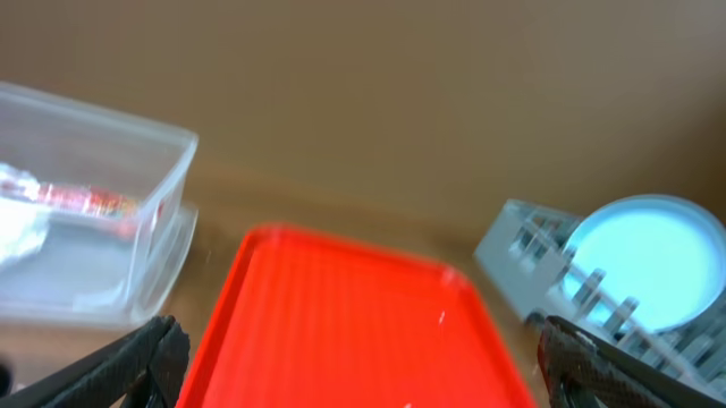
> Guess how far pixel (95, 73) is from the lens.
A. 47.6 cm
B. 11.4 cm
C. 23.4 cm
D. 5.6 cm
A
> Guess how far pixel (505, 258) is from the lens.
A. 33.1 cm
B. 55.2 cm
B
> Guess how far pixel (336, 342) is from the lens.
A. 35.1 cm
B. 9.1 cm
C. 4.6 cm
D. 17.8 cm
A
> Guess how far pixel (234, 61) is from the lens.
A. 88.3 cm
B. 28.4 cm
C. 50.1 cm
C
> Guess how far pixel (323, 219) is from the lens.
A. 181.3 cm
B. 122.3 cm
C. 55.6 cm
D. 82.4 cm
C
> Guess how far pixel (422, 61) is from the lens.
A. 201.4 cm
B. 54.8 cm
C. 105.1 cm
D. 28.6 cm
B
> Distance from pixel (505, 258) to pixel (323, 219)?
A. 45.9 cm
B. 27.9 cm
B
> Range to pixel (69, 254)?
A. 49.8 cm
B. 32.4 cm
B
